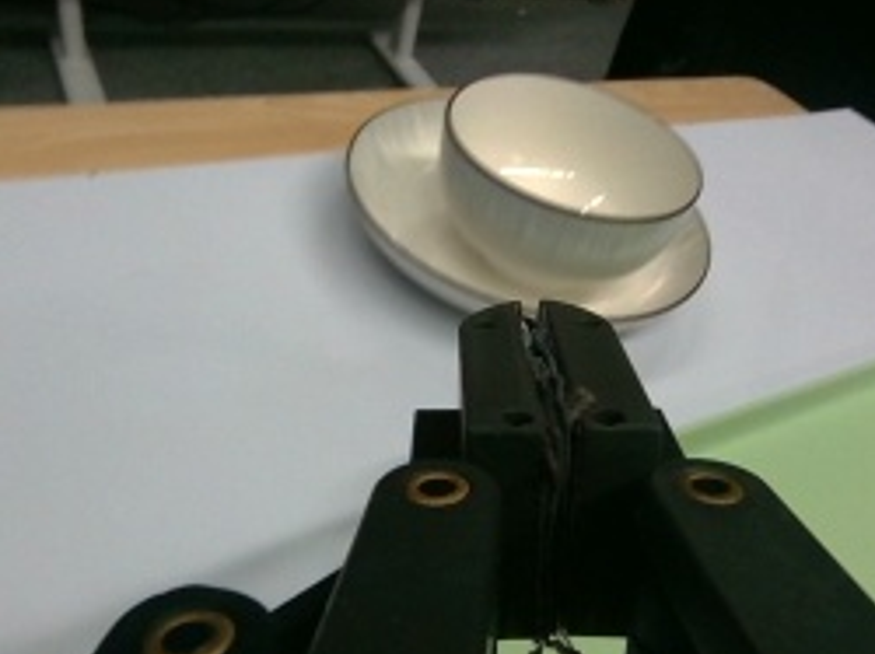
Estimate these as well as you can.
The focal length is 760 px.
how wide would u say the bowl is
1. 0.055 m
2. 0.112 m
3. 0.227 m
2
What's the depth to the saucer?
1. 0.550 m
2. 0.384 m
2
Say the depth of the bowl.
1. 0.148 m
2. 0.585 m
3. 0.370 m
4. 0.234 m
3
